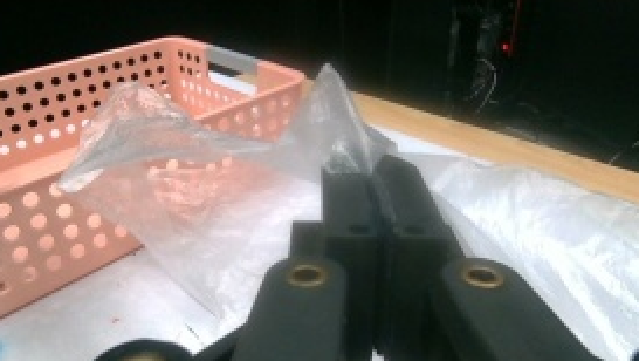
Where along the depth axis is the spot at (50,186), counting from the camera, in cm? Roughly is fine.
29 cm
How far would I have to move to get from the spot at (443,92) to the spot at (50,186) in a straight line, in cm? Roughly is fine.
160 cm
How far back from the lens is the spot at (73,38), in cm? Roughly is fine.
100 cm
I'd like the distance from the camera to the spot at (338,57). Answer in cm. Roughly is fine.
163 cm
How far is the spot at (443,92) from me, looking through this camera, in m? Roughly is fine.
1.75 m
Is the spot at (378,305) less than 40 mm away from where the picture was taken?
No
